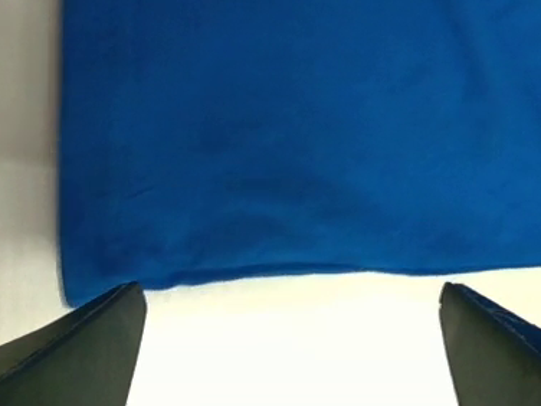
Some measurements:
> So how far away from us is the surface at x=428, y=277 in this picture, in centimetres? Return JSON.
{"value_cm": 22.9}
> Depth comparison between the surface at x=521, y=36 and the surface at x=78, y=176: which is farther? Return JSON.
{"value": "surface at x=521, y=36"}
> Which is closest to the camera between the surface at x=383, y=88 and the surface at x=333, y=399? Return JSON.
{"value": "surface at x=383, y=88"}
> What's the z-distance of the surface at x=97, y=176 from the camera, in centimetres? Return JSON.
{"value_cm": 16.8}
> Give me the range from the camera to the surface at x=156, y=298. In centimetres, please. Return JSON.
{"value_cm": 19.1}
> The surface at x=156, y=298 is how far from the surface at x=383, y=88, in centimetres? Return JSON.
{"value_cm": 10.3}
